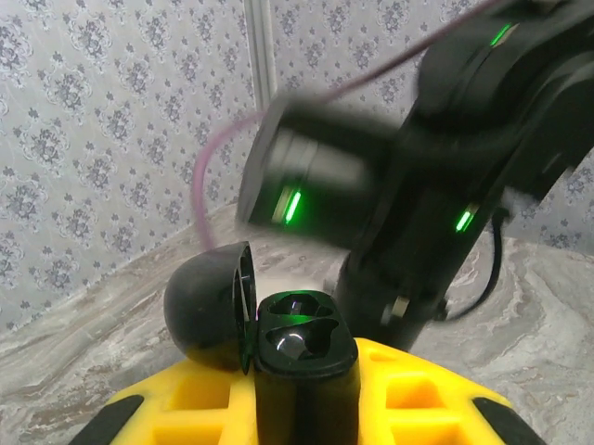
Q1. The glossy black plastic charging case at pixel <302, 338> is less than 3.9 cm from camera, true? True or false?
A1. false

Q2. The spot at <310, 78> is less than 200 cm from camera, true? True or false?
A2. true

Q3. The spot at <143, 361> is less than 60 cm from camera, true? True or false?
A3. true

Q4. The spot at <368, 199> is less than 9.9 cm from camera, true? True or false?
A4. false

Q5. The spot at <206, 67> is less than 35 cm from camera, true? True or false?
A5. false

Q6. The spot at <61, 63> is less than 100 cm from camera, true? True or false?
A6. true

